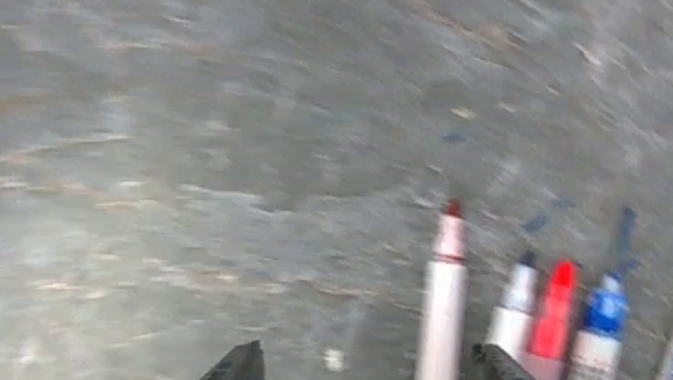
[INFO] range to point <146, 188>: 21.3 cm
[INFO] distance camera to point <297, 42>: 21.6 cm
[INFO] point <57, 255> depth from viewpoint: 21.2 cm
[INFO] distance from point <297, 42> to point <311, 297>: 6.8 cm
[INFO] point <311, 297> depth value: 20.9 cm
